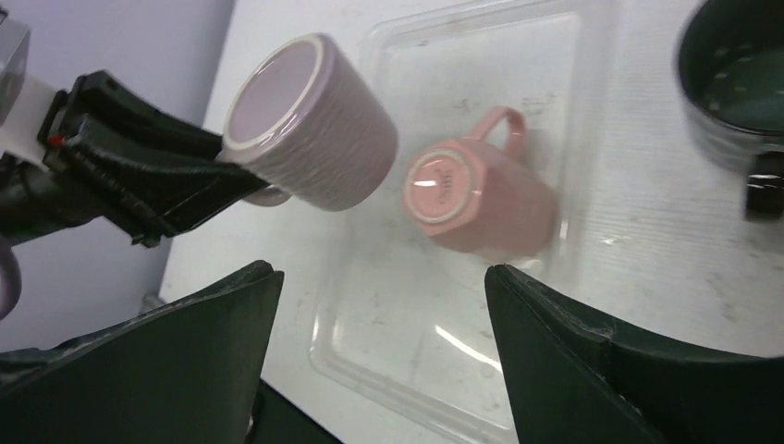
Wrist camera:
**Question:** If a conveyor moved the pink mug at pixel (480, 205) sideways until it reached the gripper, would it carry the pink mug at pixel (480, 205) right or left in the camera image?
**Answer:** left

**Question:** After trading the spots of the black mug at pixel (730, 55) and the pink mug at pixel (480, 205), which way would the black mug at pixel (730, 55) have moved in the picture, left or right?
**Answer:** left

